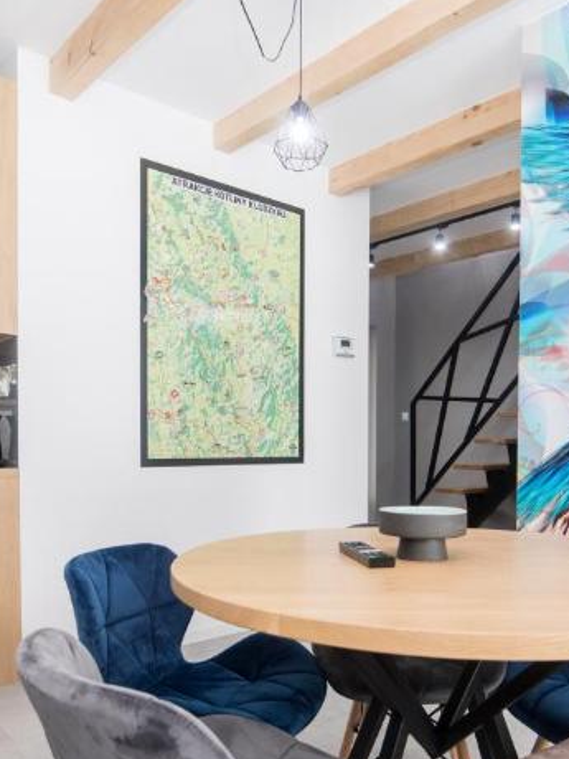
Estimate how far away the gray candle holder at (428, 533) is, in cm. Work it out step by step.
Edges: (379, 530), (467, 530)
Physical span ≈ 19.3 cm
Apparent span = 467 − 379 = 88 px
Focal length ≈ 680 px
Depth = focal length × physical span / apparent span = 680 × 19.3 / 88 = 149.1 cm
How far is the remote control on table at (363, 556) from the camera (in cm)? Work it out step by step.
Edges: (339, 542), (393, 566)
Physical span ≈ 12.2 cm
Apparent span = √((393 − 339)² + (566 − 542)²) = 59 px
Depth = focal length × physical span / apparent span = 680 × 12.2 / 59 = 140.6 cm
